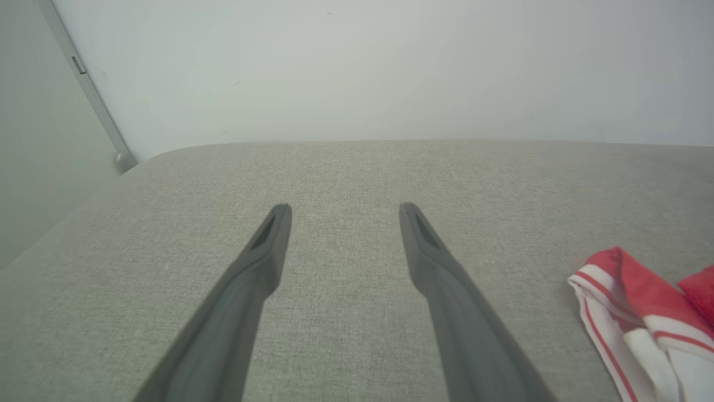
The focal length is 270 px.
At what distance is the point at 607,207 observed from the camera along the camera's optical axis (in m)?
0.260

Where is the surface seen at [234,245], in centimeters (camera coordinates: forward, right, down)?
(23.7, -10.8, 4.8)

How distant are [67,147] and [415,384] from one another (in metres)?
0.817

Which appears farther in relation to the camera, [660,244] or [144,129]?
[144,129]

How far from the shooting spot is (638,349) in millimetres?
137

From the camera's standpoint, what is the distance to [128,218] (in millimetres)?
280

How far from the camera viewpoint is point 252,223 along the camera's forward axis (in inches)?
10.19

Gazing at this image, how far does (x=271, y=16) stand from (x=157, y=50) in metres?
0.270

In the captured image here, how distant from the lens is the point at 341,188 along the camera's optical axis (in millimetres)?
302

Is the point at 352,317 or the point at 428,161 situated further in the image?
the point at 428,161

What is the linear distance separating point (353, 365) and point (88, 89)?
2.757 feet

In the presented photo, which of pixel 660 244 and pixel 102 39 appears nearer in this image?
pixel 660 244

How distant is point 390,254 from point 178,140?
70.0 cm

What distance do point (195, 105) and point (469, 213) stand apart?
649mm

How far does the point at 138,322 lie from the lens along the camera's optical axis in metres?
0.183

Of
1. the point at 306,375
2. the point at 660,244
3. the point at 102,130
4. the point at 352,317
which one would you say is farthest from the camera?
the point at 102,130

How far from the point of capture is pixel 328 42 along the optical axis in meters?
0.524

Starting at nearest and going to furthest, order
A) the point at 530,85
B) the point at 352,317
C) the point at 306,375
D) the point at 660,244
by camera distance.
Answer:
the point at 306,375 < the point at 352,317 < the point at 660,244 < the point at 530,85

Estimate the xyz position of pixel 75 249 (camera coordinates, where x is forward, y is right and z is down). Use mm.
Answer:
(249, -273, 57)

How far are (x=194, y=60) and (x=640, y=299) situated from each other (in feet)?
2.432

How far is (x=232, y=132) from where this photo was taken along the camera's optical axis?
660 mm

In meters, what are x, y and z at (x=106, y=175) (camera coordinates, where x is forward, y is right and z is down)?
(0.663, -0.637, -0.038)

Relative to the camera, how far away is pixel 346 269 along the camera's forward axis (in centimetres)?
21.2
